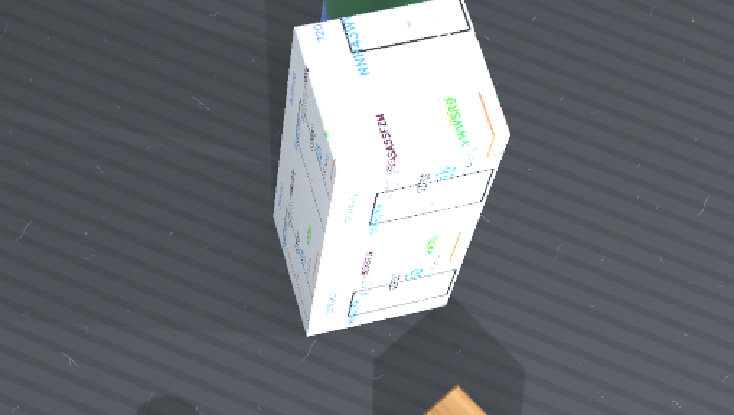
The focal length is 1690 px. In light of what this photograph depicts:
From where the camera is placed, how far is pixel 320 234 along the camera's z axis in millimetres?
792

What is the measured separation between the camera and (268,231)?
92.5 cm

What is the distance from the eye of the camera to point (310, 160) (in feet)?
2.55

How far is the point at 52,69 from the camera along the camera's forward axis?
95.5 cm

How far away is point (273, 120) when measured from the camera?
0.95m

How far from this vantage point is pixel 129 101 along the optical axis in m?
0.95

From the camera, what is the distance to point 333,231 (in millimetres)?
780

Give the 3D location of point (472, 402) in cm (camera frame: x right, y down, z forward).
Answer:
(5.2, 9.7, 83.8)

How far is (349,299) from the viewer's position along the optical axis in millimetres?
866

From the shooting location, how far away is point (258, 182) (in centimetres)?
93.7

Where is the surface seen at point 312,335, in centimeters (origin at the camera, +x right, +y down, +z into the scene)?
(-2.9, 6.8, 90.0)

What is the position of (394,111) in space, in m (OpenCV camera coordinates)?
(0.012, -0.042, 0.735)
